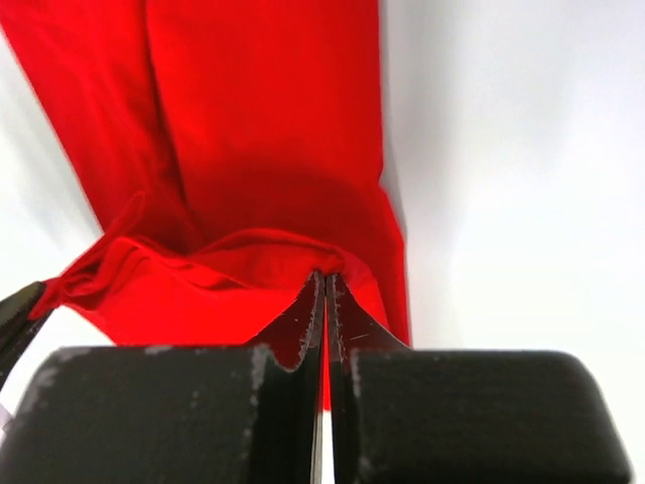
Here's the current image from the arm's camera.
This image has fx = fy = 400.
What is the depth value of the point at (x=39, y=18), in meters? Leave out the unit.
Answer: 0.208
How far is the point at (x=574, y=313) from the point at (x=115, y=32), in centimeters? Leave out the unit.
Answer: 25.8
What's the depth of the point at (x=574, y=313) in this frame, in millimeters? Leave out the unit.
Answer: 175
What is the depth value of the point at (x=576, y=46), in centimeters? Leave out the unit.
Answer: 12.8
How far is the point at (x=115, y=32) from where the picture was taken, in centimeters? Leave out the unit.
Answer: 19.6
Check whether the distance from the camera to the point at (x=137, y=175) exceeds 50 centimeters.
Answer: no
